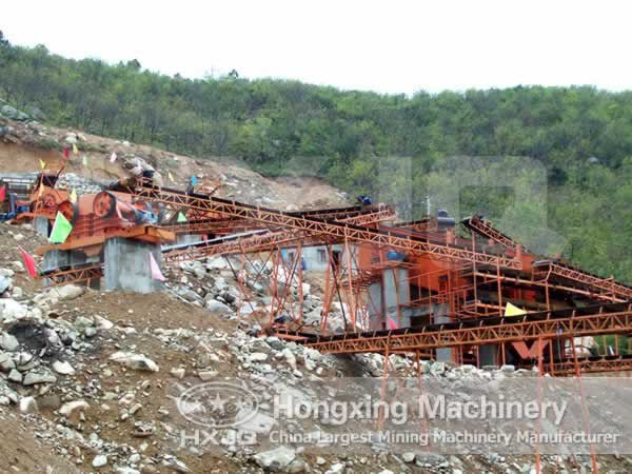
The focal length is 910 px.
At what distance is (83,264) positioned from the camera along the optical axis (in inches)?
1094

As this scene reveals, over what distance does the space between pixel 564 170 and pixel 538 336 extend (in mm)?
59203

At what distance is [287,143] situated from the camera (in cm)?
7994

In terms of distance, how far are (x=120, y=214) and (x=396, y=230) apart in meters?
13.4

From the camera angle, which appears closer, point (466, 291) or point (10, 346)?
point (10, 346)

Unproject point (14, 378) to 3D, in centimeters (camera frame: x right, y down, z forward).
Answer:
(-621, 291, 1867)

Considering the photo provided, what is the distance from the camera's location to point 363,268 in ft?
127

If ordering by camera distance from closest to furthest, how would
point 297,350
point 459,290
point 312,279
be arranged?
1. point 297,350
2. point 459,290
3. point 312,279

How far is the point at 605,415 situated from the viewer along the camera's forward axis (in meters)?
30.6

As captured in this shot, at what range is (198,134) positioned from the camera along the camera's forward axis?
2975 inches

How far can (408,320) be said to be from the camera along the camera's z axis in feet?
124

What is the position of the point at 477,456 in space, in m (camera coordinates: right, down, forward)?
(4.26, 5.79, 23.92)

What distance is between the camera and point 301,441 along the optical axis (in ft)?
68.4

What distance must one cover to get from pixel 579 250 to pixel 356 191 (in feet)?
58.9

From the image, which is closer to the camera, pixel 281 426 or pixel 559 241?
pixel 281 426

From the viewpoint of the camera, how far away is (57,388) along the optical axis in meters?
18.9

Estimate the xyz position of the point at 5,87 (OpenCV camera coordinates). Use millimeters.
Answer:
(-23898, -11483, 69938)

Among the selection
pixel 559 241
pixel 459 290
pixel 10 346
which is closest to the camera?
pixel 10 346

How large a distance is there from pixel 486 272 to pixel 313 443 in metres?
17.4

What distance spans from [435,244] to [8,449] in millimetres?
21564

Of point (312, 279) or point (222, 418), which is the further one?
point (312, 279)

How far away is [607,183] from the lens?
74.6 m

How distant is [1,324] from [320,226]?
1286 centimetres
